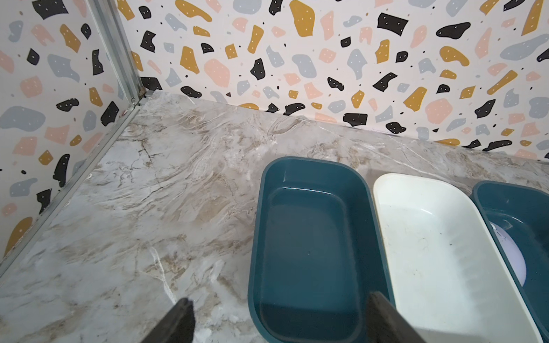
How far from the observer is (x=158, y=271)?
31.2 cm

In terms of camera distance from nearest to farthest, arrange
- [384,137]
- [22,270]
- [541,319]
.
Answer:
[22,270]
[541,319]
[384,137]

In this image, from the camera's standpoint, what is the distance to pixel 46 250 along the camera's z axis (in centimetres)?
31.3

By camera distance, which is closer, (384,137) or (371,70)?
(371,70)

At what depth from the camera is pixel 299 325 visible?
0.288 m

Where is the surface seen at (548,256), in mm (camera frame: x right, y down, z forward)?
(441, 127, 373)

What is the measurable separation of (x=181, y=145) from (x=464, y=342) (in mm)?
514

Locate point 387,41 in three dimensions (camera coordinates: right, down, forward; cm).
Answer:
(20.8, -22.3, 43.4)

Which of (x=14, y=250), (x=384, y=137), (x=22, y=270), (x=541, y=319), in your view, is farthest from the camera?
(x=384, y=137)

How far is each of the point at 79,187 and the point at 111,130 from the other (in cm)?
18.2

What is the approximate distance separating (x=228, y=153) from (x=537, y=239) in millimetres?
551

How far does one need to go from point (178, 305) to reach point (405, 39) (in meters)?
0.514

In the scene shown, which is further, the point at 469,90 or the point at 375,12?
the point at 469,90

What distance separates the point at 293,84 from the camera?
0.513 metres

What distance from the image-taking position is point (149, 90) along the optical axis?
56.6cm

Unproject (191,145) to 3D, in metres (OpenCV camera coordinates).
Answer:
(-0.160, -0.047, 0.455)

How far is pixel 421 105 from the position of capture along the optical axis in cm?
51.2

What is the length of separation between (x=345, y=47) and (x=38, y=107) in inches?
20.56

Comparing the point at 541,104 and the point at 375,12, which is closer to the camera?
the point at 375,12

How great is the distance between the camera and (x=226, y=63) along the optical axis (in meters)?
0.497

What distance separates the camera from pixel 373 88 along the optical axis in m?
0.498

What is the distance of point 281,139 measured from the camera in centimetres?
49.1

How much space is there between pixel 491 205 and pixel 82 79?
764 mm
